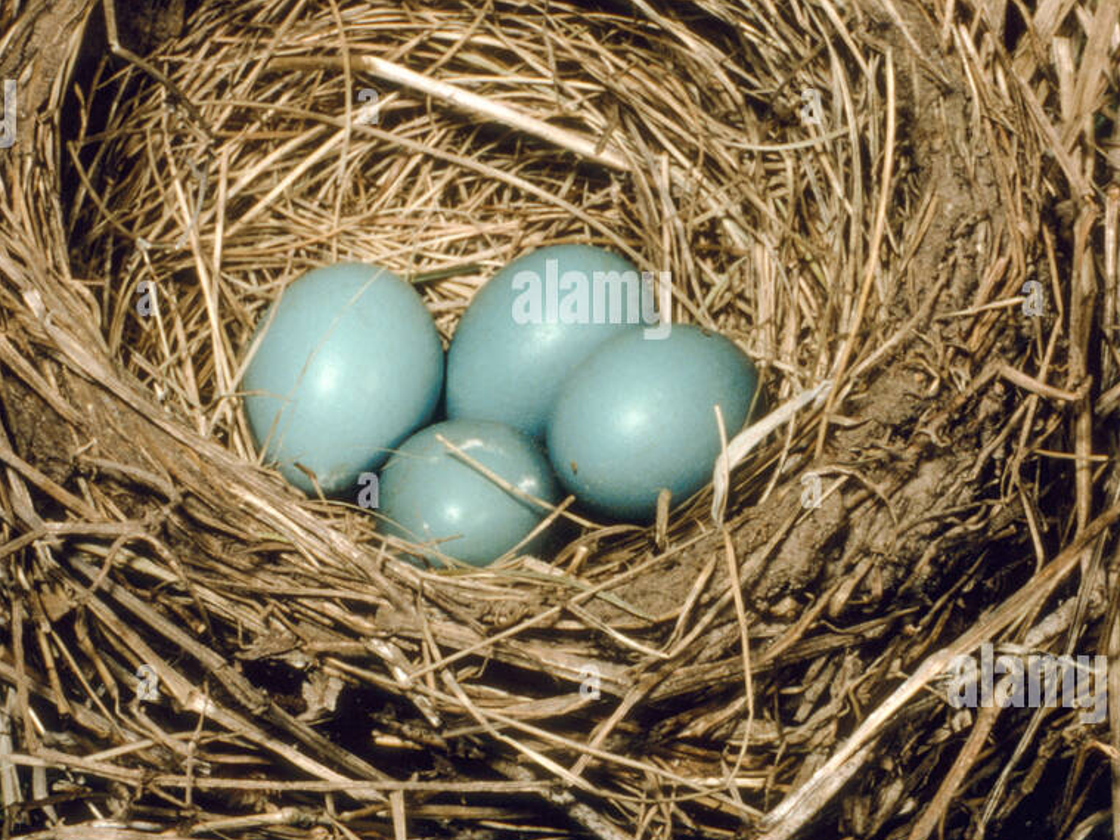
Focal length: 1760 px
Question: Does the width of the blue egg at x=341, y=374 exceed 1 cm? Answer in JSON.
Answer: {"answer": true}

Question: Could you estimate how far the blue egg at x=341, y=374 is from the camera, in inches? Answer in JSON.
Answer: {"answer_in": 8.0}

